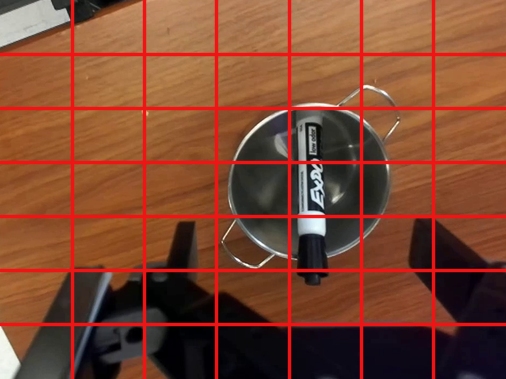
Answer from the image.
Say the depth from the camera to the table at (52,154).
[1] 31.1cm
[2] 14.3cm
1
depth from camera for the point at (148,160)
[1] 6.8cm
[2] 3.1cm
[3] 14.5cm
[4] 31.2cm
4
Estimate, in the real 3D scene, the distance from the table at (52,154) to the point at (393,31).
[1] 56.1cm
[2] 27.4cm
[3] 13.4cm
2
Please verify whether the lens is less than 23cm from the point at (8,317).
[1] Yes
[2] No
2
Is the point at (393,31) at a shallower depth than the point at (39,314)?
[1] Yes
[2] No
1
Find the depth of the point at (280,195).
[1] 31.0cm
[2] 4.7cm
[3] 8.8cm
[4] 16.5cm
1
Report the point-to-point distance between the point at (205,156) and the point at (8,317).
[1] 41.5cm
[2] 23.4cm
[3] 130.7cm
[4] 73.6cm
2
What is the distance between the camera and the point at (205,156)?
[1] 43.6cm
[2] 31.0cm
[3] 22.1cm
2
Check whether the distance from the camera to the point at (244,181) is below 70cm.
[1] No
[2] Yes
2
